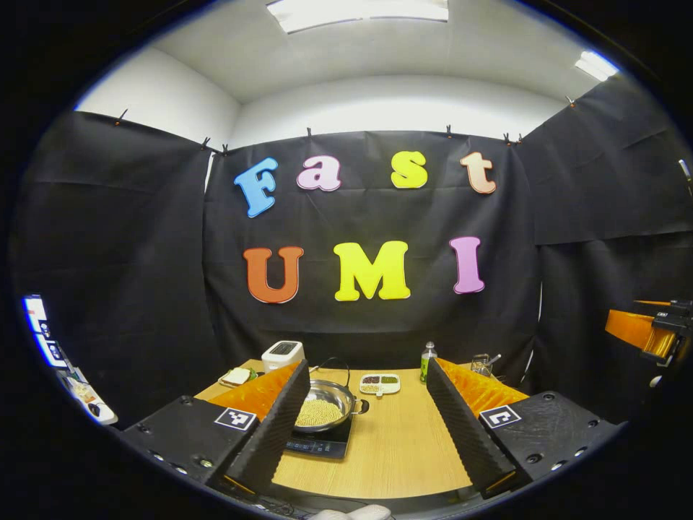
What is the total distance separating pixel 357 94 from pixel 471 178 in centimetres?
86.4

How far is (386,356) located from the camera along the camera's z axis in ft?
3.155

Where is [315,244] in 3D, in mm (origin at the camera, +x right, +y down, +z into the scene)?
(-140, -78, 1011)

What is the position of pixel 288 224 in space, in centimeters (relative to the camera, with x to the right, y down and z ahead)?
(-27.0, -18.2, 103.0)

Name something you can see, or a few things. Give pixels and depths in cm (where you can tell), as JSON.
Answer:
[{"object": "green bottle", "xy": [425, 358]}, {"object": "induction cooktop", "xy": [317, 446]}, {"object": "bench", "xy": [403, 448]}, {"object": "divided tray", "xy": [380, 383], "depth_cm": 68.1}, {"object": "white toaster", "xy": [283, 354]}, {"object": "small wire holder", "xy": [481, 362]}]

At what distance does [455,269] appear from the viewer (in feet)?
3.049

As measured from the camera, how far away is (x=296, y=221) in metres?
1.026

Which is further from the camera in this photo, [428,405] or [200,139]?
[200,139]

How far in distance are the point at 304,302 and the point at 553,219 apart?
1.228 m

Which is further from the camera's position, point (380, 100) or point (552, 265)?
point (380, 100)

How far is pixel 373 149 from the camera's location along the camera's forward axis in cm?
97.8

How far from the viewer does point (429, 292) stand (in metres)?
0.946

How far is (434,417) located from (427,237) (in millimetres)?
787

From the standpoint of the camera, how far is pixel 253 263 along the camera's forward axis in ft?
3.432

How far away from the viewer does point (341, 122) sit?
1.034m

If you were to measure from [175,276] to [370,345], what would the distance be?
1017mm

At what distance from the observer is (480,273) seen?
2.930ft

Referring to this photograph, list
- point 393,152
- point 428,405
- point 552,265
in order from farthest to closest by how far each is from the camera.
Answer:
point 393,152 → point 552,265 → point 428,405
